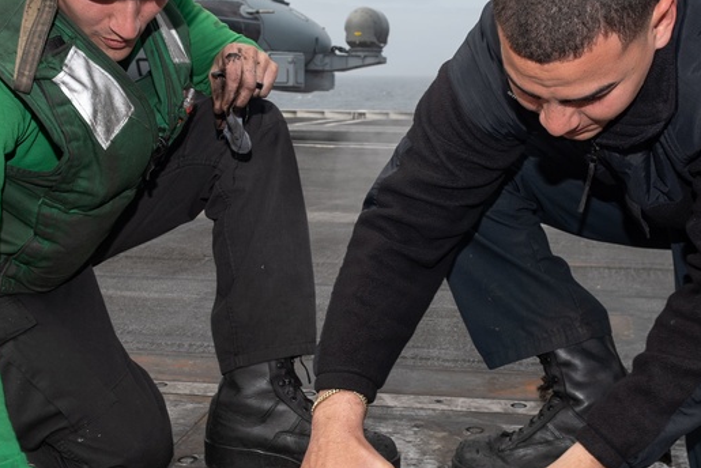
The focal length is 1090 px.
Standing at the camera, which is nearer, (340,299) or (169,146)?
(340,299)

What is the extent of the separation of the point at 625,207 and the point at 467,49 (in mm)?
718

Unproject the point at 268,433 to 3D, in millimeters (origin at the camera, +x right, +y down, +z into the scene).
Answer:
(-201, 491, 2686)

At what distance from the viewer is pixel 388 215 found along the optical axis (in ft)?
7.87

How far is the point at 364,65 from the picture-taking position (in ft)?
48.9

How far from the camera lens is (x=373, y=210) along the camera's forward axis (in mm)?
2421

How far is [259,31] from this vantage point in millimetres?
12993

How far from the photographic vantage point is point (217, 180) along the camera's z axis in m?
2.93

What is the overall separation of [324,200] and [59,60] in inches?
223

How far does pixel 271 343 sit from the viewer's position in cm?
276

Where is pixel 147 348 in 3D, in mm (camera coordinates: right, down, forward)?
(-730, 414, 3935)

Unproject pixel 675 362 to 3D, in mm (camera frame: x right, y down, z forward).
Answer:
(600, 237, 1995)

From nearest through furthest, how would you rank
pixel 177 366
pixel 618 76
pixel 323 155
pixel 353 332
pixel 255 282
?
1. pixel 618 76
2. pixel 353 332
3. pixel 255 282
4. pixel 177 366
5. pixel 323 155

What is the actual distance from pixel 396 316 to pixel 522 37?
76 cm

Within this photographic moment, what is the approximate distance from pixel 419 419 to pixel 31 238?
122 centimetres

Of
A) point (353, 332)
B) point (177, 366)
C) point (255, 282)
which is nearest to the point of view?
point (353, 332)

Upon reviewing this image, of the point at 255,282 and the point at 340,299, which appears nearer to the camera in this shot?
the point at 340,299

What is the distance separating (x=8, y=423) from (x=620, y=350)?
2.45 metres

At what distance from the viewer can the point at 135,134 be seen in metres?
2.42

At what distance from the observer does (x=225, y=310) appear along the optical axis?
281 cm

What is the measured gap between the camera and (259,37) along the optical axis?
1309 centimetres

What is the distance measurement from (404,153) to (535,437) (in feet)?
2.63

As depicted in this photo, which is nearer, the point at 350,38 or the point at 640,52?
the point at 640,52
